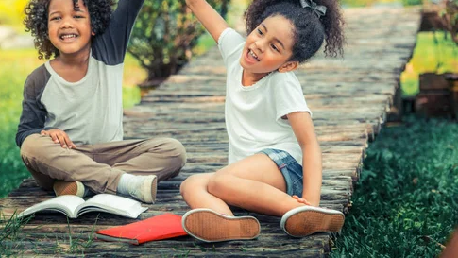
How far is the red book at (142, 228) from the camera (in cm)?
318.9
